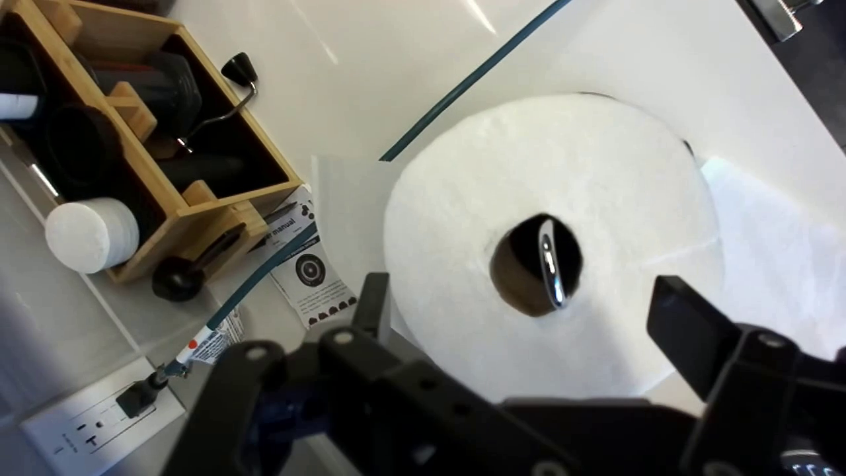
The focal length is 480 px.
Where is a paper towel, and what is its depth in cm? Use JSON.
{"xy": [571, 157], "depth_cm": 19.5}
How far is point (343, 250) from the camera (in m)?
0.305
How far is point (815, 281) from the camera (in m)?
0.461
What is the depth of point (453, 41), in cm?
51.4
